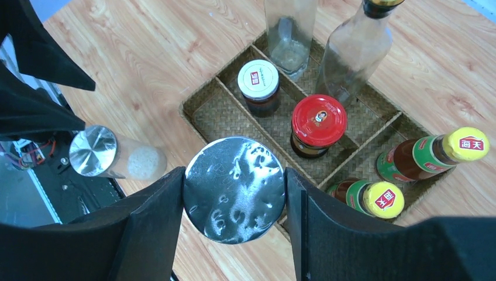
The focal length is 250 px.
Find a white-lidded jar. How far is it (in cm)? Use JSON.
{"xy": [259, 74], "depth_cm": 37.4}
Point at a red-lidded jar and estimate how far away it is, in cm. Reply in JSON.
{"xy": [319, 120], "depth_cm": 30.5}
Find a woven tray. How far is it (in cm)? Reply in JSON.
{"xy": [214, 109], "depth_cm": 47.7}
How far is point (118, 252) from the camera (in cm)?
6.6
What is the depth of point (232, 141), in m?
0.136
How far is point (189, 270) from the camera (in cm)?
42.2
